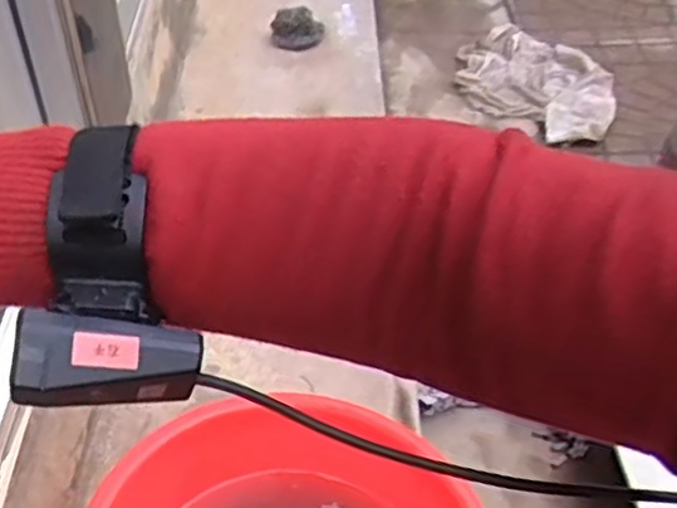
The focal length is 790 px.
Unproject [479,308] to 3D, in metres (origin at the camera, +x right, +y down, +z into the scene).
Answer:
(0.048, 0.020, 0.282)

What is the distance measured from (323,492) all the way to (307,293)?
21.16 inches

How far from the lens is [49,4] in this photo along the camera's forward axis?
83.9 cm

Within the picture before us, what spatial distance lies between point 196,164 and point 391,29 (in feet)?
5.449

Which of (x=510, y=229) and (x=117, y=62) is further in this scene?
(x=117, y=62)

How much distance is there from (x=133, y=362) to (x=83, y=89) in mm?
718

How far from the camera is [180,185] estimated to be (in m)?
0.286

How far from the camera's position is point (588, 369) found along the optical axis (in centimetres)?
26.0

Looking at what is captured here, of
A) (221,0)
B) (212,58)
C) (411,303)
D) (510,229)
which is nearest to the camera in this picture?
(510,229)

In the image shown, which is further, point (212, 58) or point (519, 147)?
point (212, 58)

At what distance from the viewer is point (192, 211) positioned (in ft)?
0.928

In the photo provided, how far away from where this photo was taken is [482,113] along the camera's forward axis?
1.648m

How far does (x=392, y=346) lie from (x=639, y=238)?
0.341 ft

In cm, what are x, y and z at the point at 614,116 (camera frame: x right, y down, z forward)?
(51.0, -25.0, 159.6)

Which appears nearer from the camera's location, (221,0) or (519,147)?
(519,147)

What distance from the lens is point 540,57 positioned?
1.721m

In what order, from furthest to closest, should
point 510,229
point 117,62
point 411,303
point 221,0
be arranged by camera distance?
point 221,0
point 117,62
point 411,303
point 510,229

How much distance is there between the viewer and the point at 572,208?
0.858ft

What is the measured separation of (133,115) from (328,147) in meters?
0.903

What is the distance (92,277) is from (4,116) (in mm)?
576

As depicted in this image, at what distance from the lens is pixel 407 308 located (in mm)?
299

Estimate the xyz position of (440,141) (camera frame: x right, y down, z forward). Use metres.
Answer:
(0.035, -0.039, 0.295)

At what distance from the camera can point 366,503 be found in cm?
79.2
